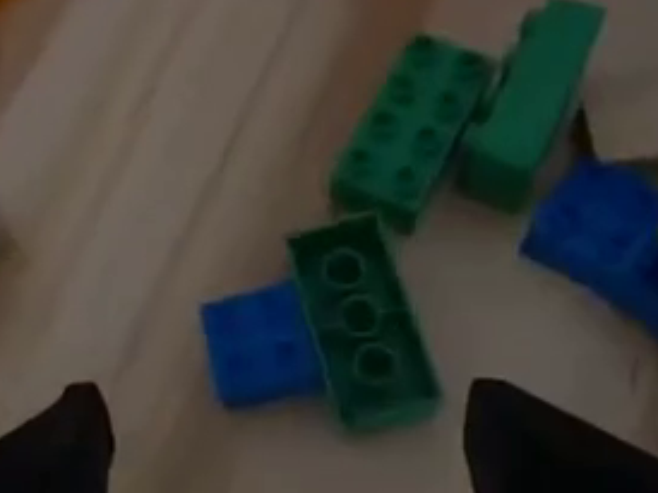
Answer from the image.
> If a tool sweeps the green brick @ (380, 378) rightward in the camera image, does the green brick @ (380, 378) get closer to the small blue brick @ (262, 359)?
No.
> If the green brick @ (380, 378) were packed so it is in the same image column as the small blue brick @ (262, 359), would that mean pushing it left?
Yes.
